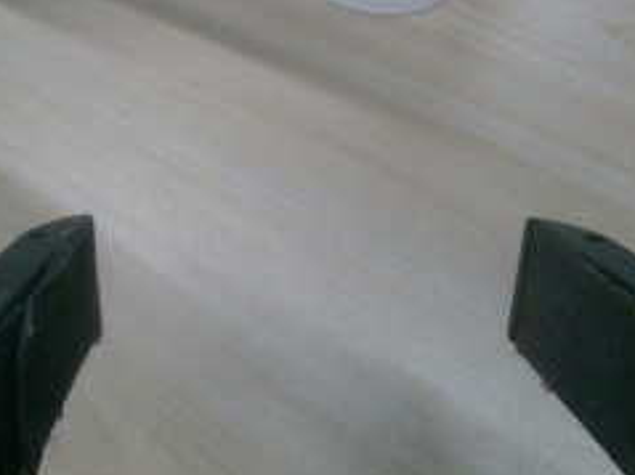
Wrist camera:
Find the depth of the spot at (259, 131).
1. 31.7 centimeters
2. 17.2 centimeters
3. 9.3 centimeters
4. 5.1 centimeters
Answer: 2
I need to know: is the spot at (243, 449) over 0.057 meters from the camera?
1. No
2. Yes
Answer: 2
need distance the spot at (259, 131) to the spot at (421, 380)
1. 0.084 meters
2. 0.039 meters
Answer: 1
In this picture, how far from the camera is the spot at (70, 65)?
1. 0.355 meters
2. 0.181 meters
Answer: 2
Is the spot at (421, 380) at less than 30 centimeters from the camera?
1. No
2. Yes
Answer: 2
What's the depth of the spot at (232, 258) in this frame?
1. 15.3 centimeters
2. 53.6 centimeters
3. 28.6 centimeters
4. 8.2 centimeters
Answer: 1
